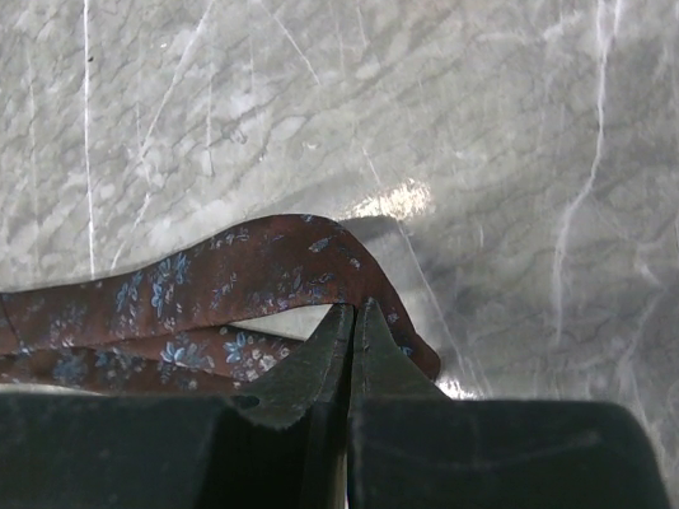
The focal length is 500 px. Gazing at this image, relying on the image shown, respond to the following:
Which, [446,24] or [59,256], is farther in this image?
[59,256]

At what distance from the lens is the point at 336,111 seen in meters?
0.193

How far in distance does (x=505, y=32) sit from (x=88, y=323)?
0.223m

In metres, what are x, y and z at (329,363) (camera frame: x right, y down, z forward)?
(-0.002, 0.021, 0.096)

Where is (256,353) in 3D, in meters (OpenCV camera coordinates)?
(-0.034, 0.041, 0.210)

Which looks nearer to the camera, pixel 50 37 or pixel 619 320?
pixel 619 320

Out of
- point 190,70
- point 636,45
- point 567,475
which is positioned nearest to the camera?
point 567,475

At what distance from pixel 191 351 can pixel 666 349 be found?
0.600 ft

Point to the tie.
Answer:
[212,278]

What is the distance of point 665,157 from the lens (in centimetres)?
14.6

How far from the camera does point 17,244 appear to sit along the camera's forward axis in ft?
0.920

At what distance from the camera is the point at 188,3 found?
0.220m

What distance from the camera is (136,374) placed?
0.788 feet

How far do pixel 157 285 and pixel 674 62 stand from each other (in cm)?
21.3

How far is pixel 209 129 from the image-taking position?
219 mm

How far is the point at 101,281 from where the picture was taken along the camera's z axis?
0.252 meters

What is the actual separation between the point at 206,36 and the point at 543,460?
8.88 inches

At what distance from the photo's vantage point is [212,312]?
0.666 ft
